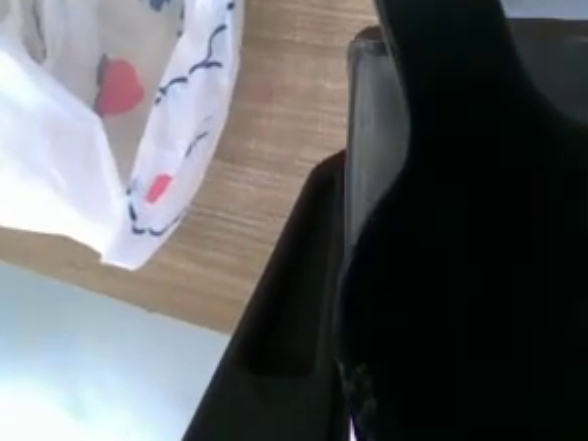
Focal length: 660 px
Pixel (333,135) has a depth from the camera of 10.5 inches.
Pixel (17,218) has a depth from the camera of 11.6 inches.
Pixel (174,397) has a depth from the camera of 56.2 inches.
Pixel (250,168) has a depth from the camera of 11.5 inches.
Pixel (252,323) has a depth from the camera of 3.6 inches.
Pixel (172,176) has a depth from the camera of 9.9 inches.
